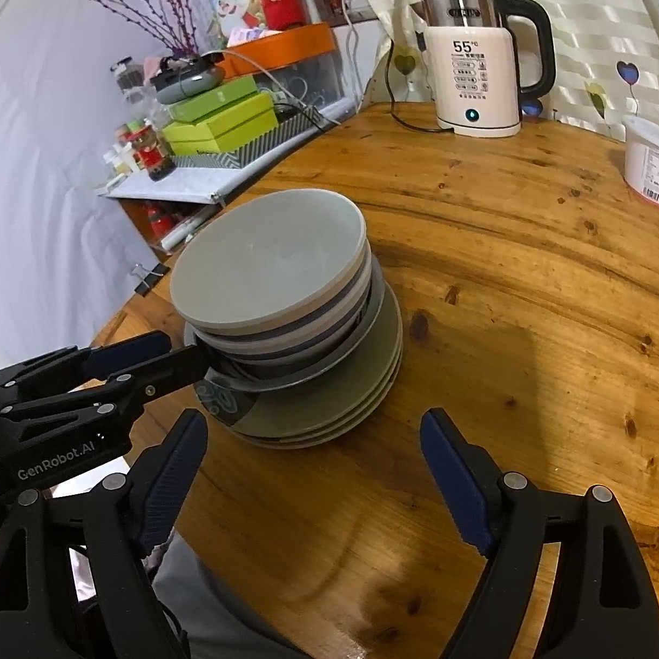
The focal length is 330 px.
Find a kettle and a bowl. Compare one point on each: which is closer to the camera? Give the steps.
Kettle: pixel (484, 79), depth ≈ 32.2 cm
Bowl: pixel (268, 262), depth ≈ 18.8 cm
Depths: 18.8 < 32.2
Closer to the camera: bowl
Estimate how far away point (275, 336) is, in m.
0.148
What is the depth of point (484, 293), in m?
0.231
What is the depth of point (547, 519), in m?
0.057
